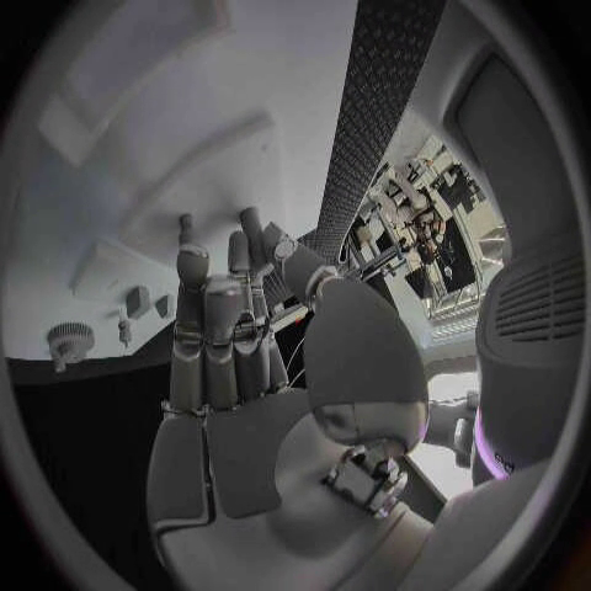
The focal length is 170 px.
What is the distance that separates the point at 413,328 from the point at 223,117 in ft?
13.30

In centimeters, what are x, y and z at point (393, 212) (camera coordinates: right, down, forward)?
(153.4, -99.2, 208.6)

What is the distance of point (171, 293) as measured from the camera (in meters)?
0.16

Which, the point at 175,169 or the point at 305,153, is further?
the point at 305,153

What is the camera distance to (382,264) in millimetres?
1150

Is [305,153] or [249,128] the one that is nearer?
[249,128]

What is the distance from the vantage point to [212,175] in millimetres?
86

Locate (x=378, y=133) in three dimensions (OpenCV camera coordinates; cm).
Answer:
(9.1, -13.4, 12.6)

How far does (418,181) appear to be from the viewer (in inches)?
69.69

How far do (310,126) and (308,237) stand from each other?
177mm

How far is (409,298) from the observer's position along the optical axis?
9.694 feet

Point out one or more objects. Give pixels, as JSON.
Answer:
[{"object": "gear", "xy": [69, 339]}]

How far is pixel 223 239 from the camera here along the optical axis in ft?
0.48

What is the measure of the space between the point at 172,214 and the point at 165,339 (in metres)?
0.30

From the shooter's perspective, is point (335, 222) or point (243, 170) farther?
point (335, 222)

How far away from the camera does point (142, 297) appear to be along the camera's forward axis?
0.362 feet

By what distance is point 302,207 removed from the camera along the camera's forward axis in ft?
0.58

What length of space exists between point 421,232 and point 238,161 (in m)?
2.97
